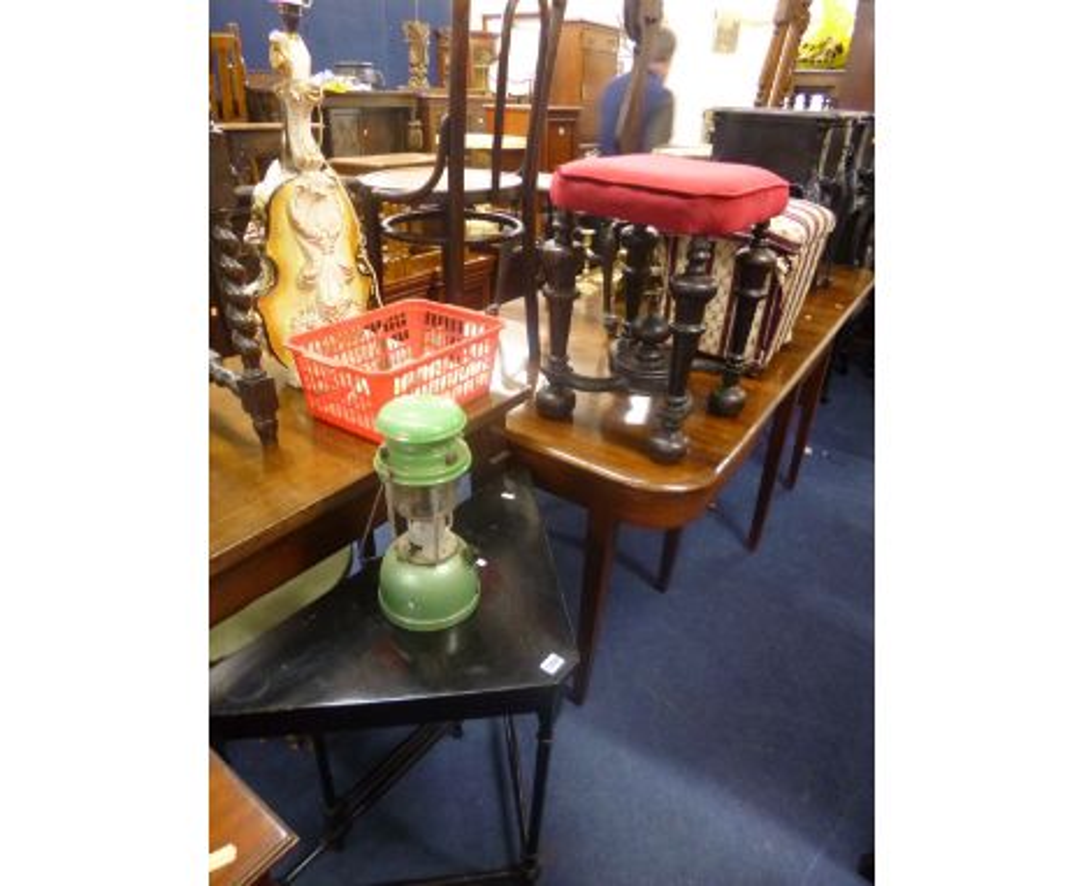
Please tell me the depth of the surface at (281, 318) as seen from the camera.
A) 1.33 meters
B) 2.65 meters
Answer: A
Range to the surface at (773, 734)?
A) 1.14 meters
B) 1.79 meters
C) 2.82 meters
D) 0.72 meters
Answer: B
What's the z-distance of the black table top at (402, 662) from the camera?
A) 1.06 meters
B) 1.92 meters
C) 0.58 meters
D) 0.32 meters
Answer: A
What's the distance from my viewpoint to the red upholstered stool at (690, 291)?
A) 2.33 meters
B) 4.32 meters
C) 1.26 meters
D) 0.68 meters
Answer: C
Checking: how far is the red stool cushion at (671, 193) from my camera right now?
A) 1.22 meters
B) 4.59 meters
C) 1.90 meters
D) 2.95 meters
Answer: A
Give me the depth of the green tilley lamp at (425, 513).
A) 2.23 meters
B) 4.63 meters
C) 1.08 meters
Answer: C
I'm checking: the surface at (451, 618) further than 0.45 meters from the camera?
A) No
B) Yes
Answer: B
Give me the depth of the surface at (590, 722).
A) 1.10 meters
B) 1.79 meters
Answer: B
